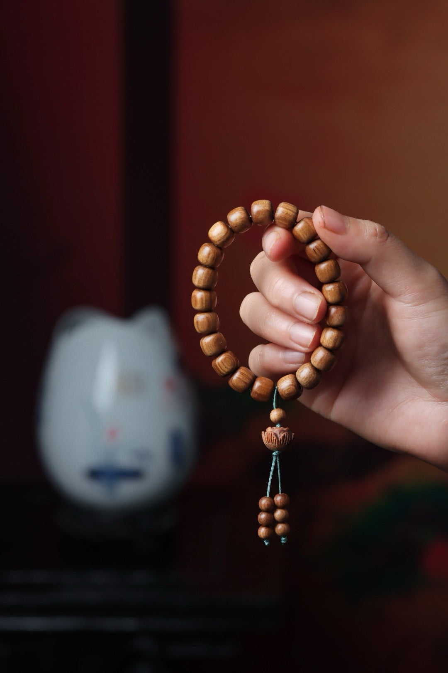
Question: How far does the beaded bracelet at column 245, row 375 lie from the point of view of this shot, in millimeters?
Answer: I'd say 451 millimeters.

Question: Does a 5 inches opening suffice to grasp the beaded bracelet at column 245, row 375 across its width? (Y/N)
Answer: Y

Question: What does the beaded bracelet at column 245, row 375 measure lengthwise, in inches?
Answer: Around 5.3 inches long.

